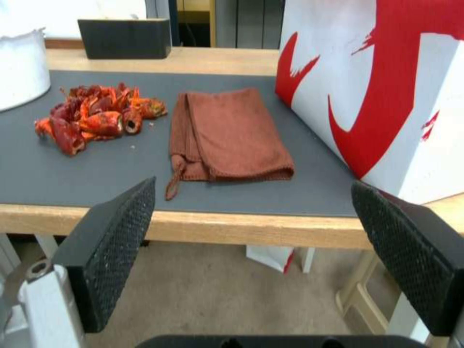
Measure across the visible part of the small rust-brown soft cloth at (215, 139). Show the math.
Physical size ≈ 15.3 cm
Edges: (169, 147), (275, 129)
Apparent size = √((275 − 169)² + (147 − 129)²) = 108 px
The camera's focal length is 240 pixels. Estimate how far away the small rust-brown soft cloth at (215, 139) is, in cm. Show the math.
Distance from the camera = focal length × physical size / apparent size = 240 × 15.3 / 108 = 34.0 cm
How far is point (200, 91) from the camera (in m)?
0.50
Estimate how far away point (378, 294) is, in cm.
99.6
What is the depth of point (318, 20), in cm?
33.0
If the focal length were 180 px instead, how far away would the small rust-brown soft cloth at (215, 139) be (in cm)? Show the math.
Distance from the camera = focal length × physical size / apparent size = 180 × 15.3 / 108 = 25.5 cm
